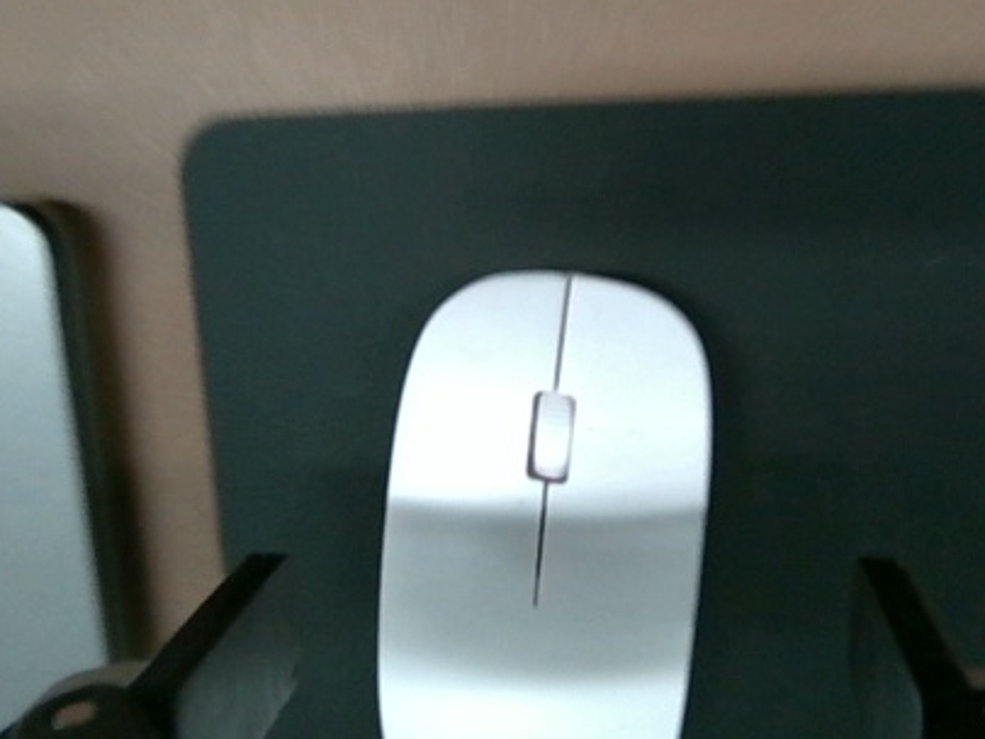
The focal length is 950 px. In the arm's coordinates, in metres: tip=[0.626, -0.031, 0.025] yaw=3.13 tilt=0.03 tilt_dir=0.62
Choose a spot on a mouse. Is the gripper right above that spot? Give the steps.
Mouse: pixel (546, 538)
Where the gripper would land: (579, 580)
Error right in the image: about -0.006 m
Error up in the image: about 0.008 m
Image right, in the arm's axes = (cos(yaw), sin(yaw)) = (cos(3.13), sin(3.13)) = (-1.000, 0.012)
Image up, in the arm's axes = (-sin(yaw), cos(yaw)) = (-0.012, -1.000)
Move = error right * image right + error up * image up = -0.006 * (-1.000, 0.012) + 0.008 * (-0.012, -1.000) = (0.006, -0.008) m
Target = tip + move = (0.626, -0.031) + (0.006, -0.008) = (0.632, -0.039) m
Length of the move = sqrt(0.006^2 + (-0.008)^2) = 0.010 m
Lined up (within 0.02 m)? 0.010 < 0.02, so yes
